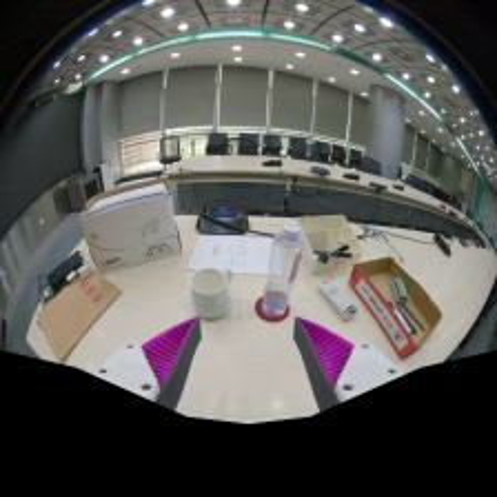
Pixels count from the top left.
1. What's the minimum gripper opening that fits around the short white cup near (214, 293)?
Approx. 7.6 centimeters.
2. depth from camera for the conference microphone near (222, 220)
Approx. 76.5 centimeters.
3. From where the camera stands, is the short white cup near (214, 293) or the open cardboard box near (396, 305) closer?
The short white cup.
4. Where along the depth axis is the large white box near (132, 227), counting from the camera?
Approx. 50.1 centimeters.
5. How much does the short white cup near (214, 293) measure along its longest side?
Approx. 11.5 centimeters.
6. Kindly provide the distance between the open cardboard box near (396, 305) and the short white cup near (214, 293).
Approx. 56.6 centimeters.
